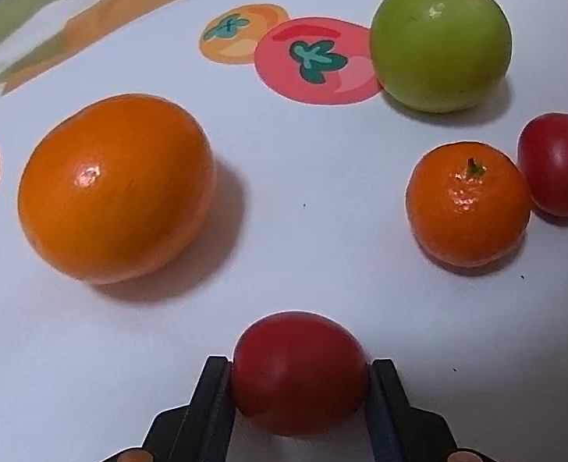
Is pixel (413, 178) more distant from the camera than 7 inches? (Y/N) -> N
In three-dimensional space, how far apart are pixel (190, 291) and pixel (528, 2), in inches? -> 8.5 inches
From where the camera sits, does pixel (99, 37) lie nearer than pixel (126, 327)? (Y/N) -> N
